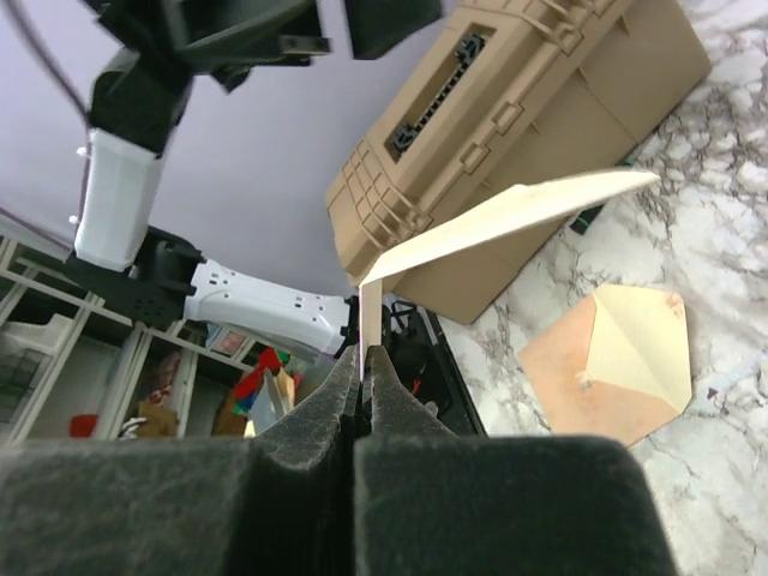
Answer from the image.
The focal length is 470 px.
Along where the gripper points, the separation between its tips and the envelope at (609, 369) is 155 mm.
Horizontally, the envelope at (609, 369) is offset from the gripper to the right.
